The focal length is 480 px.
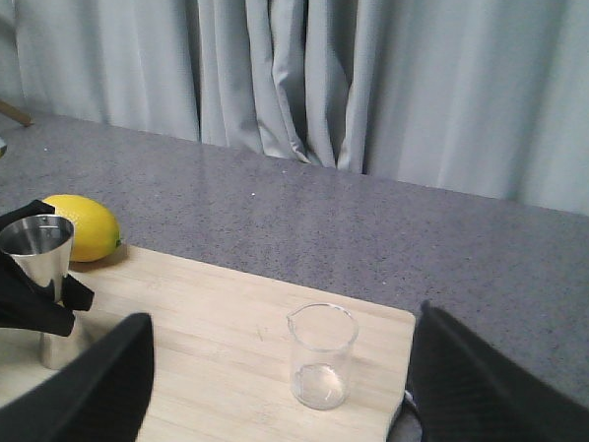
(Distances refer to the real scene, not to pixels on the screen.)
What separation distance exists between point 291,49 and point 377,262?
32.6 centimetres

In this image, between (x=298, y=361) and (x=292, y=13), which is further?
(x=292, y=13)

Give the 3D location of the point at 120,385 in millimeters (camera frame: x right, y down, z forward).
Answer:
(-34, 32, 94)

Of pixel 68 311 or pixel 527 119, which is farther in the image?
pixel 527 119

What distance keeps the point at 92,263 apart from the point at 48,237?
135 mm

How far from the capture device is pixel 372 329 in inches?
16.53

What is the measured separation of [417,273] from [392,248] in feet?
0.165

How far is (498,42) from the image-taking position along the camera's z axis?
23.37 inches

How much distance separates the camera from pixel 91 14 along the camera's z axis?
2.648ft

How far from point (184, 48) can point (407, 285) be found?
0.517 metres

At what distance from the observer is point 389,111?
2.321 feet

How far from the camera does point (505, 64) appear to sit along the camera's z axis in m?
0.604

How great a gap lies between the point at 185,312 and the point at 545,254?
41.1 cm

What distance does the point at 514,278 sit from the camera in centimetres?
52.2

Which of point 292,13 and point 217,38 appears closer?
point 292,13

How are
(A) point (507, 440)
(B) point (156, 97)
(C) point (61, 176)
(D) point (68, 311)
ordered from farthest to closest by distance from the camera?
(B) point (156, 97)
(C) point (61, 176)
(D) point (68, 311)
(A) point (507, 440)

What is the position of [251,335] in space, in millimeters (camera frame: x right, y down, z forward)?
(-36, 96, 407)

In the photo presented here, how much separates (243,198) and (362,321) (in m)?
0.289

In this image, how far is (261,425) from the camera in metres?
0.333

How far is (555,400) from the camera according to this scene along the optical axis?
78 mm

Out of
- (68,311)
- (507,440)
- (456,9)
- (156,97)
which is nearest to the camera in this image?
(507,440)

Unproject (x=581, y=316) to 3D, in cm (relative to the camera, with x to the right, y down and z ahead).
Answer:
(27.7, 9.2, 47.3)

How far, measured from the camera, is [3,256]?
334 millimetres
